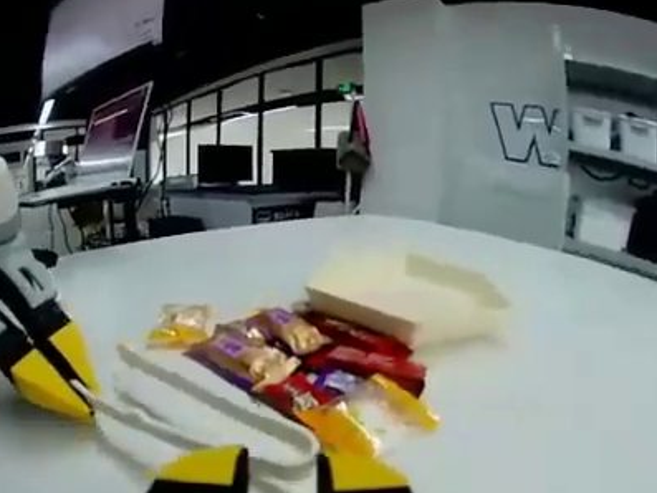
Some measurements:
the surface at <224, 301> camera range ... 0.36 metres.
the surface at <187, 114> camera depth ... 5.16 metres.
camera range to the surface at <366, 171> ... 2.86 metres.
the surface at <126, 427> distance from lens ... 0.14 metres.
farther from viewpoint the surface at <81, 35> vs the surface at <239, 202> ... The surface at <239, 202>.
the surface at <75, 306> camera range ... 0.31 metres.
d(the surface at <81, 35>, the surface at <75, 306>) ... 0.82 metres.
